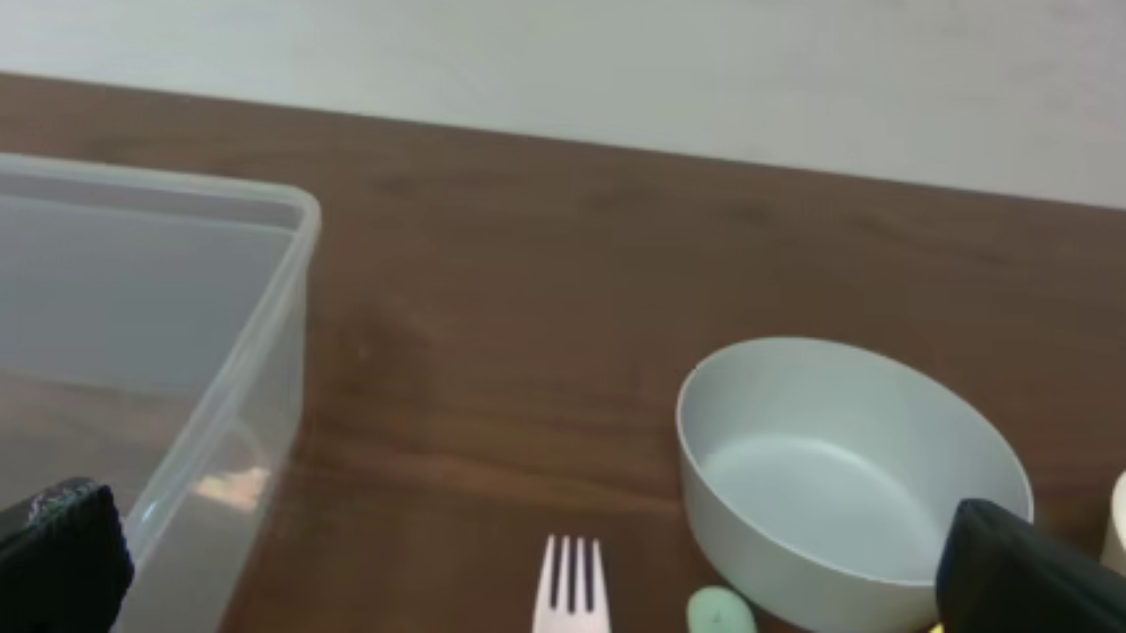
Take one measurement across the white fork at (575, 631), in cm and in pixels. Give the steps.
True span ≈ 2.5 cm
Edge pixels: (533, 631), (610, 631)
Span in pixels = 610 − 533 = 77 px
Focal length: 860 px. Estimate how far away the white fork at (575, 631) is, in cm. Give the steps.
Depth = focal length × true span / span in pixels = 860 × 2.5 / 77 = 27.9 cm
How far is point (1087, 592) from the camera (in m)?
0.072
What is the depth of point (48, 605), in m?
0.083
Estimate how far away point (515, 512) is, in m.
0.322
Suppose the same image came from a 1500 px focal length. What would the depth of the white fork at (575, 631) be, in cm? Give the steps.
Depth = focal length × true span / span in pixels = 1500 × 2.5 / 77 = 48.7 cm
